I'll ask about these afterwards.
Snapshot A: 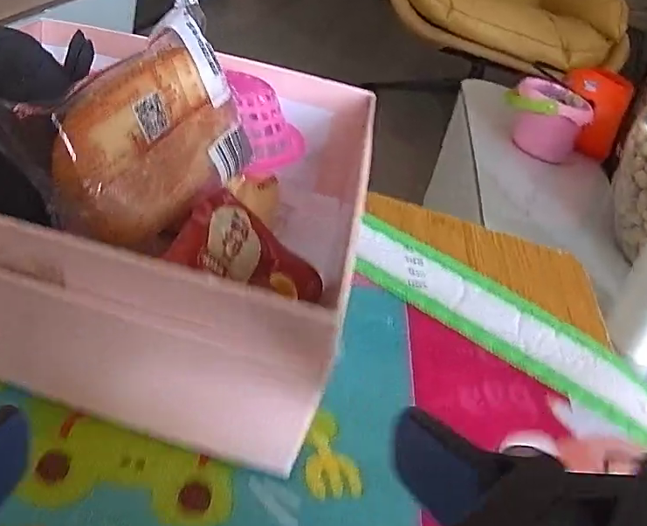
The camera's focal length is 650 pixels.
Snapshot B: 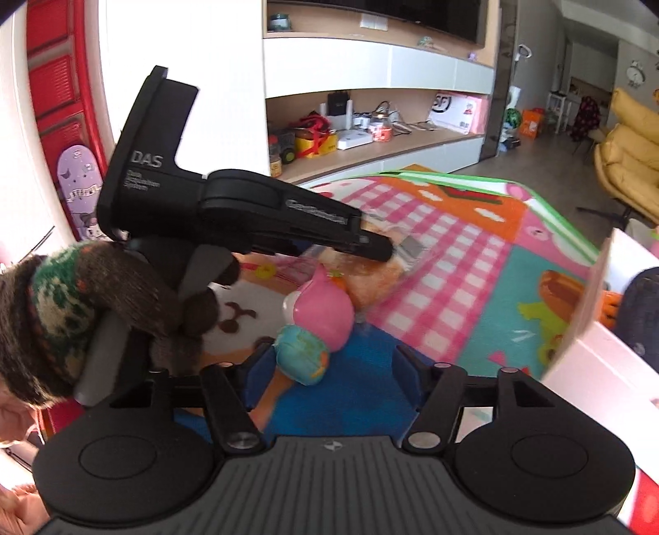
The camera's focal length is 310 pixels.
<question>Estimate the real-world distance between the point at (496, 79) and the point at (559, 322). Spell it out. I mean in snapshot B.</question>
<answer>two hundred twenty-five centimetres</answer>
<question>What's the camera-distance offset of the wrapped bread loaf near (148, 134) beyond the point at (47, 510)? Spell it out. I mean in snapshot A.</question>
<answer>four centimetres</answer>
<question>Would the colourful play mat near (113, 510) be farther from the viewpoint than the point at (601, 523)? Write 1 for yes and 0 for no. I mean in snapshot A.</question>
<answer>1</answer>
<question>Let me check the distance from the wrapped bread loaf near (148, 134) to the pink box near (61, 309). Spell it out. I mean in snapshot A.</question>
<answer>seven centimetres</answer>
